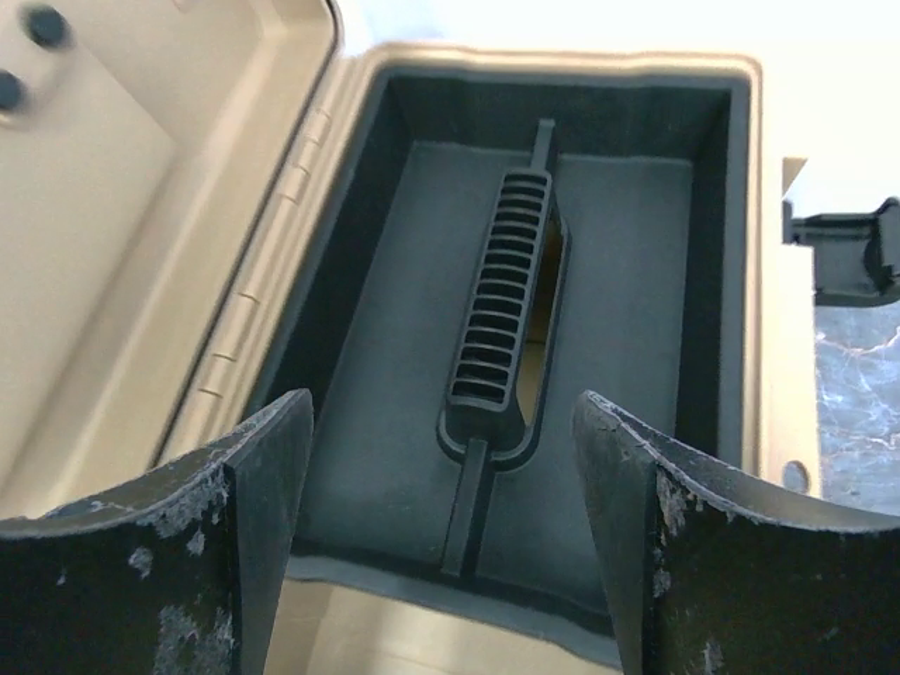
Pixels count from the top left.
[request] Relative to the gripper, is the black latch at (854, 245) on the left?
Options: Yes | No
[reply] No
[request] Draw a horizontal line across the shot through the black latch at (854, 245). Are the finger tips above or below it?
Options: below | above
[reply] below
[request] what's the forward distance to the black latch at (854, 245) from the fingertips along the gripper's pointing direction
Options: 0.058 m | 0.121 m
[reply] 0.121 m
